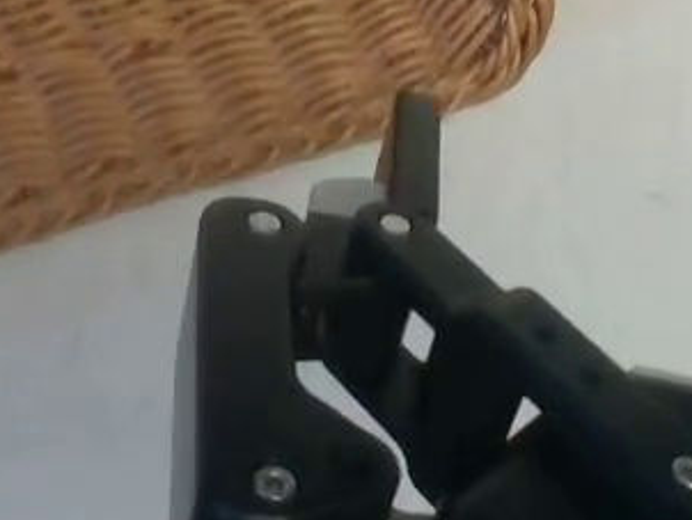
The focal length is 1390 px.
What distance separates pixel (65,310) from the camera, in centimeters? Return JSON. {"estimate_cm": 52.4}
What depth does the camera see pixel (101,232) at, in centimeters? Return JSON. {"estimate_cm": 50.9}
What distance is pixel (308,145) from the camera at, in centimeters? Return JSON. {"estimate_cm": 43.1}
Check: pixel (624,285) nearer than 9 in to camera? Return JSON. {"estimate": false}
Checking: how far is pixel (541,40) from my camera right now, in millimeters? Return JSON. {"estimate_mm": 421}
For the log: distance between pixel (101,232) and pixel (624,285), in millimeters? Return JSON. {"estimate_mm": 202}
